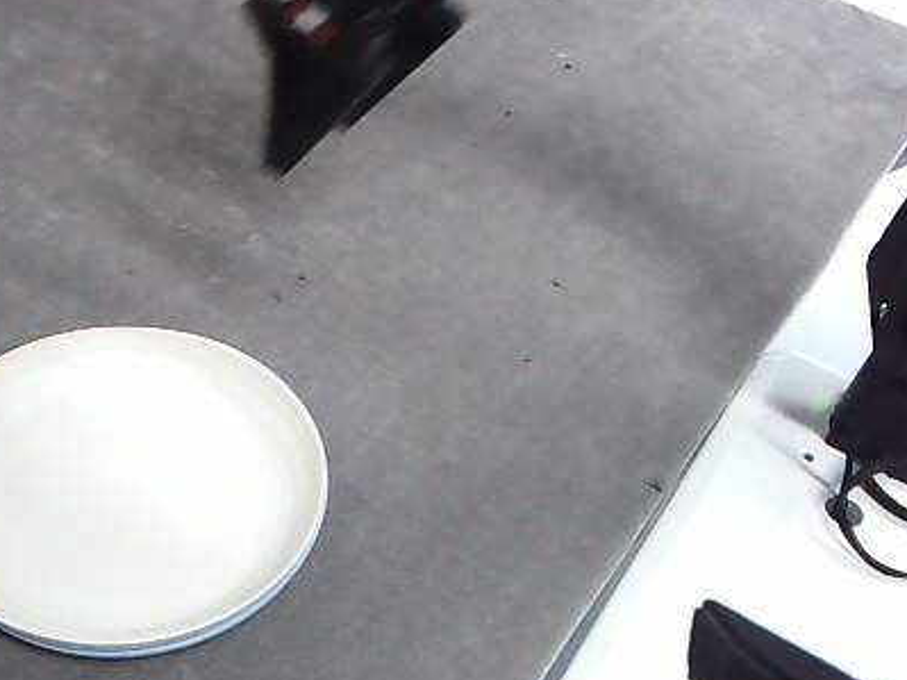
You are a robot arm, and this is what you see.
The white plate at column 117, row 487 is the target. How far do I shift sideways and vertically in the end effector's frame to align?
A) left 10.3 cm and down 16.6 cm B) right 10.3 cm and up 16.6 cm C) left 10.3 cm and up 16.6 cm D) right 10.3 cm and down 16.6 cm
A
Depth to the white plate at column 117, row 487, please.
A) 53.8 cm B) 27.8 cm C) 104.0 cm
A
